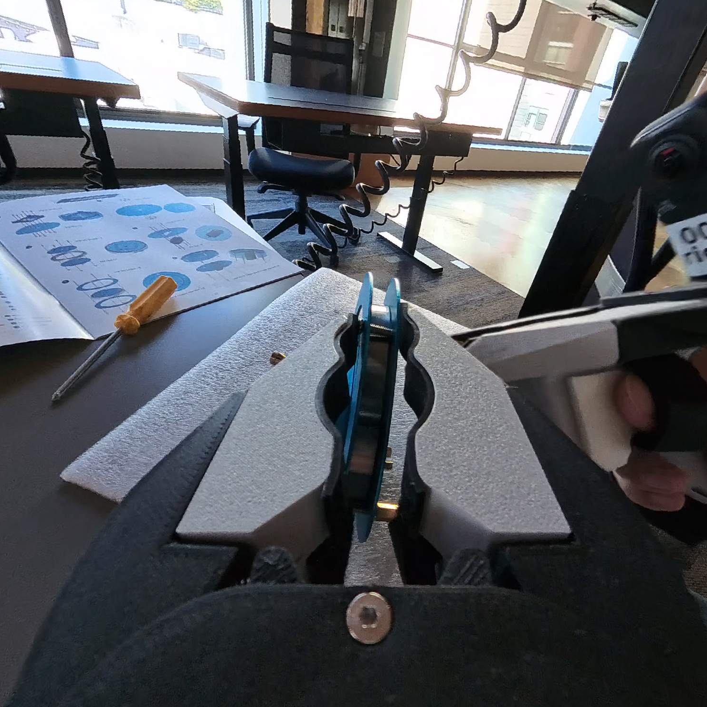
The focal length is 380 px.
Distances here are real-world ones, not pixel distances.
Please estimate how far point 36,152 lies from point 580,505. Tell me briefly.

approx 341.1cm

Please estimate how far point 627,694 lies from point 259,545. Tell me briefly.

approx 5.2cm

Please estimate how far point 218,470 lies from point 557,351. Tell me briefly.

approx 11.1cm

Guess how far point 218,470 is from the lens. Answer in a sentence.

That's 7.7cm.

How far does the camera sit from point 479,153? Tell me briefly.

Looks like 440.4cm.

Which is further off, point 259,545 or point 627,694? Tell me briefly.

Point 259,545, by depth.

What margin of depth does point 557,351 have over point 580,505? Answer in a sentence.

Point 557,351 is farther by 6.2cm.

